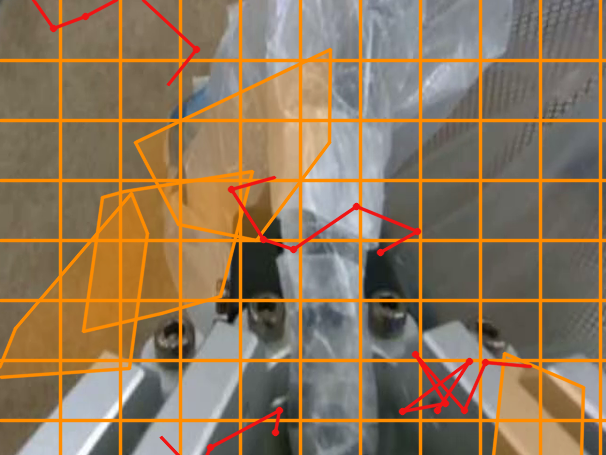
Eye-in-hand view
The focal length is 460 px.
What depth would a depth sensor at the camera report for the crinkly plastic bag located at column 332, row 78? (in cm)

approximately 11.7cm

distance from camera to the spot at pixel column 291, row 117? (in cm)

approximately 11.5cm

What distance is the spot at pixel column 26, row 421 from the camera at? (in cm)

approximately 37.9cm

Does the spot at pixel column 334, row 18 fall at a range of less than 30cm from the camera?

yep

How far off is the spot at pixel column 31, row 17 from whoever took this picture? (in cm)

approximately 51.6cm

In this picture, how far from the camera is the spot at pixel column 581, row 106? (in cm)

approximately 21.1cm

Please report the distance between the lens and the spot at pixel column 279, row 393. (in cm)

approximately 10.1cm

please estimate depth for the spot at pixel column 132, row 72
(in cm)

approximately 50.9cm

